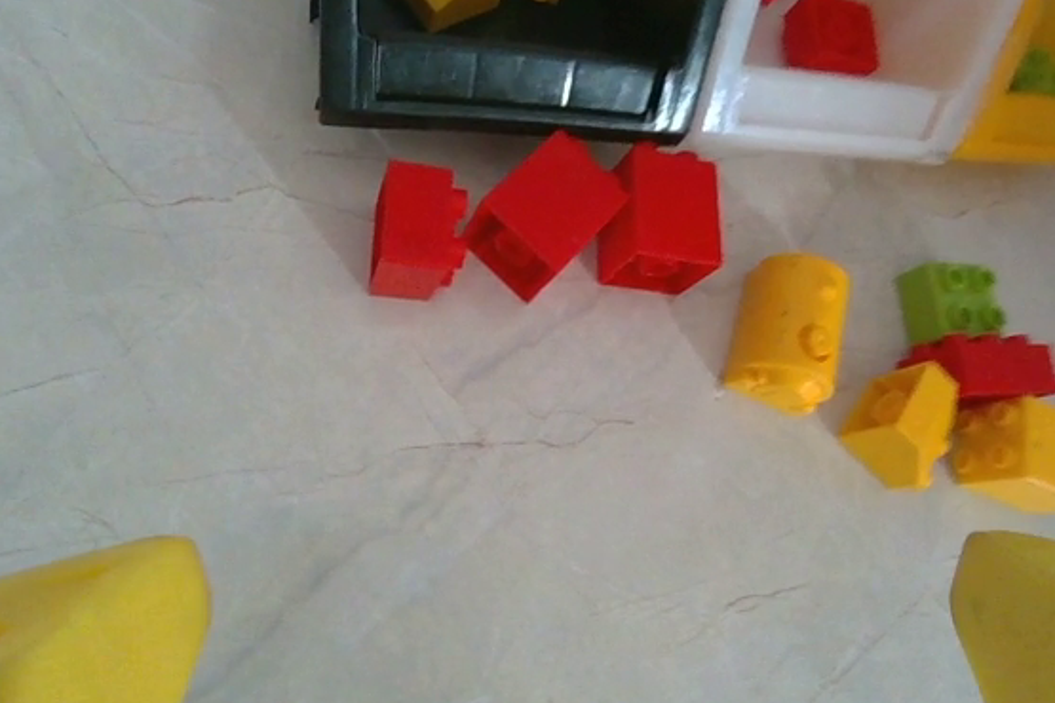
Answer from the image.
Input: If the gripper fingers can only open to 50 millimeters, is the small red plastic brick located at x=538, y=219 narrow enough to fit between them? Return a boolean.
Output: True
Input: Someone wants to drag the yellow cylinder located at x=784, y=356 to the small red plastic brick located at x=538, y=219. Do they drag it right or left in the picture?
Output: Left
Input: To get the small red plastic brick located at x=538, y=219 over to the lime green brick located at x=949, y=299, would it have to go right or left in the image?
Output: Right
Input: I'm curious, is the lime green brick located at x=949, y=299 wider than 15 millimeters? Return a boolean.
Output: True
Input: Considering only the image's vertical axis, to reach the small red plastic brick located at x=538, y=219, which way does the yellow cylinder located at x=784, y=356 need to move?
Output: Up
